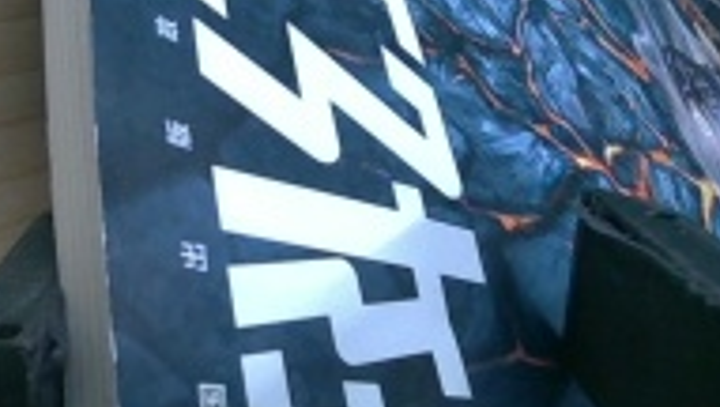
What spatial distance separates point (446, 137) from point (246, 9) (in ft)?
0.098

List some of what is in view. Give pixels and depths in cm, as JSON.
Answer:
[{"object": "magazine", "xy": [371, 133], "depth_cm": 9.2}]

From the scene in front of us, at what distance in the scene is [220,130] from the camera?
7.5 centimetres

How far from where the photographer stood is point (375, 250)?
0.082 metres

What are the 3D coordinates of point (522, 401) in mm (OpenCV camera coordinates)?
(16, 20, 87)

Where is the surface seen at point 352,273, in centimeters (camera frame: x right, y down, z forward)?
(-0.1, 0.7, 7.8)

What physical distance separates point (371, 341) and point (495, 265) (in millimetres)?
25

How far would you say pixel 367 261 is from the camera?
8.1cm

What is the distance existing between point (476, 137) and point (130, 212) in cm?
5.6

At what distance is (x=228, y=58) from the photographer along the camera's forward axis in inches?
3.19

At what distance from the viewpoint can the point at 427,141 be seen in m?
0.099

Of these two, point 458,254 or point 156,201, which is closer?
point 156,201

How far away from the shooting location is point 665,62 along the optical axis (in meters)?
0.206

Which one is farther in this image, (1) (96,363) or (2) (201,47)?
(2) (201,47)

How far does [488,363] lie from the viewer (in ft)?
0.281

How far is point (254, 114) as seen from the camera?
0.080 meters

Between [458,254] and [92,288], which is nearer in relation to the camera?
[92,288]
